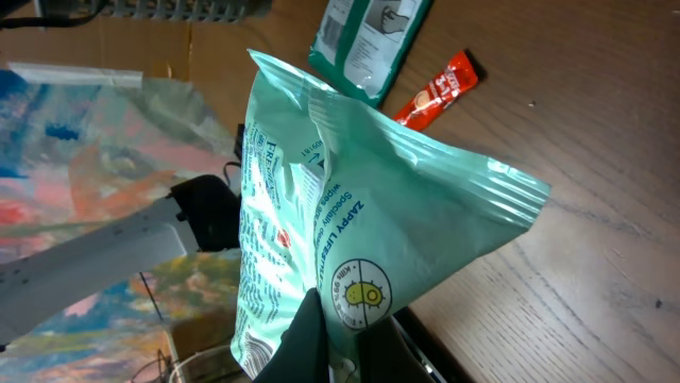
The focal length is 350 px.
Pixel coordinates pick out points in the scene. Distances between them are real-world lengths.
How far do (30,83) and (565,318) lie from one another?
995 millimetres

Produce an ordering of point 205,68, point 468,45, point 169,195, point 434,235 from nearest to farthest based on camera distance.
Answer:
point 434,235, point 468,45, point 169,195, point 205,68

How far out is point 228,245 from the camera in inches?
16.64

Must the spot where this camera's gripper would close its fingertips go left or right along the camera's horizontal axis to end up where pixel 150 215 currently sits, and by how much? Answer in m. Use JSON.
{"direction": "left", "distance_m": 0.212}

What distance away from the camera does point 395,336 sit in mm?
66

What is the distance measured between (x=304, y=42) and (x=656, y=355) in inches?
18.17

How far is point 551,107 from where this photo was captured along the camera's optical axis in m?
0.243

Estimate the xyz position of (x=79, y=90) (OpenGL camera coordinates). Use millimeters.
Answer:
(-586, 225, -777)

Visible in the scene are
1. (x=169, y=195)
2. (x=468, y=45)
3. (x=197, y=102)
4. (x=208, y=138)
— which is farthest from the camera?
(x=208, y=138)

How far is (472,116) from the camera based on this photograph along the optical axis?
0.290 metres

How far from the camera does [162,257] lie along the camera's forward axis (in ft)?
1.265

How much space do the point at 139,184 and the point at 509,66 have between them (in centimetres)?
103.8

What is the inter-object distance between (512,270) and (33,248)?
3.926ft

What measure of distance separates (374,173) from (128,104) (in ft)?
3.120

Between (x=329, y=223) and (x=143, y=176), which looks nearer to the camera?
(x=329, y=223)

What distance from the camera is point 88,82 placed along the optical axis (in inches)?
30.54

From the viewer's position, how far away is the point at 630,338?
22.3cm

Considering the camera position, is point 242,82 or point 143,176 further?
point 143,176

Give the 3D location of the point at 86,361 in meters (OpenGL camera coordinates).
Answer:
(-0.972, -0.665, -1.325)

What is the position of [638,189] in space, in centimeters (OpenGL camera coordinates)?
(18.7, 0.0, -21.1)

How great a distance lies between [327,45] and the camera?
404 millimetres

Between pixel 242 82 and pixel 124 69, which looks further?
pixel 124 69

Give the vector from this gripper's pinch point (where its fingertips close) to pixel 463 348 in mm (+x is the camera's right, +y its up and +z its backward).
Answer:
(120, -115, -229)

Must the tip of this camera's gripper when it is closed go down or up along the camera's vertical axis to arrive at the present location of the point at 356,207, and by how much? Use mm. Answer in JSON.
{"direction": "up", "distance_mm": 30}

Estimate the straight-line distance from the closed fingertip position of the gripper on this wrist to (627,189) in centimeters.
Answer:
22.2

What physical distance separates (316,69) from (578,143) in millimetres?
299

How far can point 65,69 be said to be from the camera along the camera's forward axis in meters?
0.734
